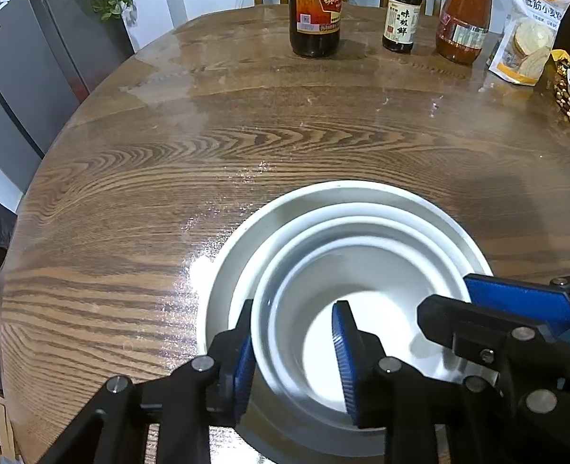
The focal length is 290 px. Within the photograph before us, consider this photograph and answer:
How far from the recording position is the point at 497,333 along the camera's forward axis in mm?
63

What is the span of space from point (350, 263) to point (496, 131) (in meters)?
0.271

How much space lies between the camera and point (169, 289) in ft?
0.614

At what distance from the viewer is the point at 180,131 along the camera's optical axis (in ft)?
0.868

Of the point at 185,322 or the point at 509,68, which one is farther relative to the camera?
the point at 509,68

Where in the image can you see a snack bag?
(529, 34)

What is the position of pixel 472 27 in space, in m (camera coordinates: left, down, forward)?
(-0.247, -0.279, 0.258)

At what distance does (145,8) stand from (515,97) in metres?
1.339

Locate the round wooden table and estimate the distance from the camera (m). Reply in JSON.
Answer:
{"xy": [299, 138], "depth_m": 0.246}

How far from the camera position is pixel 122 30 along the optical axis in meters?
0.937

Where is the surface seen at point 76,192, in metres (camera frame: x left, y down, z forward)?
(0.213, -0.040, 0.240)

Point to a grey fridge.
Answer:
(10, 43)

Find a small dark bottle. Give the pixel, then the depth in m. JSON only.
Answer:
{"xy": [403, 5], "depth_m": 0.262}

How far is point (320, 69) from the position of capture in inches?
11.95

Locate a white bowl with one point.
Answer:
(315, 328)

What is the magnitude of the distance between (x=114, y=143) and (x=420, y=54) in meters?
0.415

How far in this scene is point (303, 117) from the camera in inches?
10.25

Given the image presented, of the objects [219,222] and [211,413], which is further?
[219,222]

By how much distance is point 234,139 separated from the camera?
0.252 meters

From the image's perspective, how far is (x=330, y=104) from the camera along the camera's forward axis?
0.881ft

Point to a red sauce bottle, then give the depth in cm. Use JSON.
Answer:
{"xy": [463, 15], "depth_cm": 25.2}

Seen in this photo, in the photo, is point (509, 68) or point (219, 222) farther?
point (509, 68)
